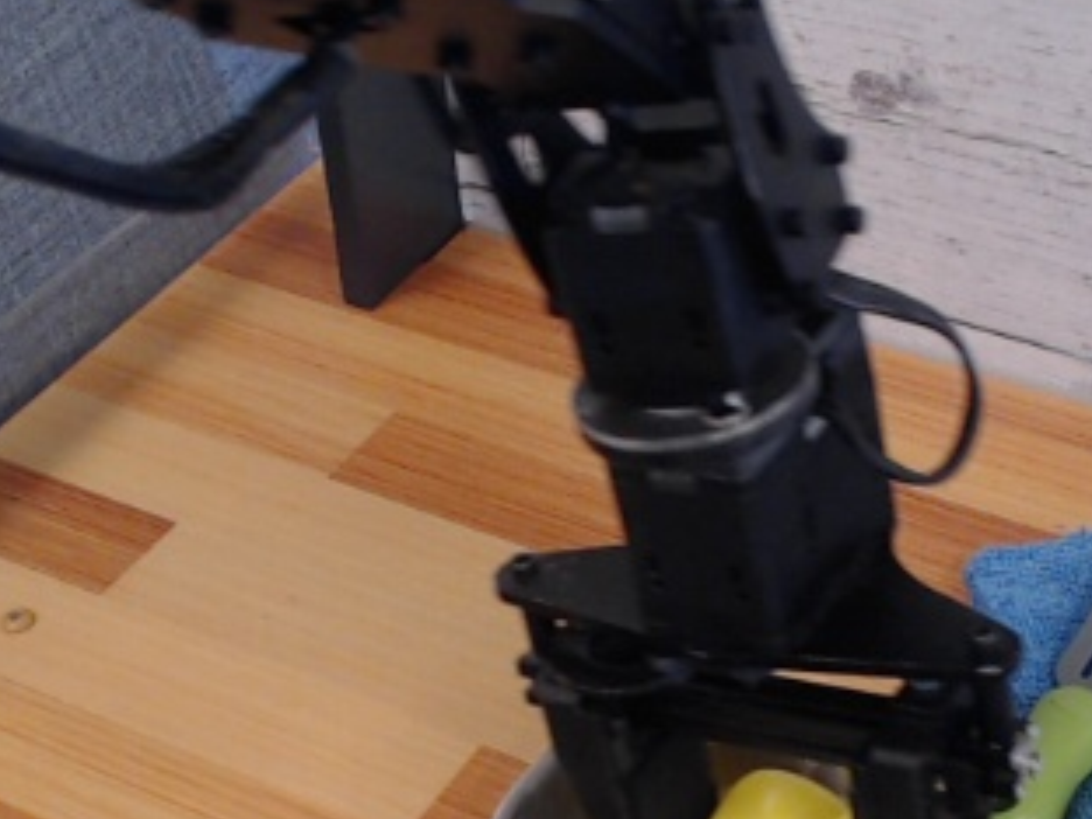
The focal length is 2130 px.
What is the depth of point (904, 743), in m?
0.353
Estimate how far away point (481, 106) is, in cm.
31.4
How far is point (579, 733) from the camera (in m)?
0.388
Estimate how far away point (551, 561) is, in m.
0.393
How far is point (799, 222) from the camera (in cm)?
32.6
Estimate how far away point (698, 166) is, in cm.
32.5
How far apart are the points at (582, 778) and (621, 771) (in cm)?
0.8
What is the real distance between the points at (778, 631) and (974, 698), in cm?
3.4
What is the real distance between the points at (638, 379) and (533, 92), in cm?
5.3
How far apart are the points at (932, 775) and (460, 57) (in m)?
0.140
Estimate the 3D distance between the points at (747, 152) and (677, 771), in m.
0.142
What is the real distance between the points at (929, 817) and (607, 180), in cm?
11.6
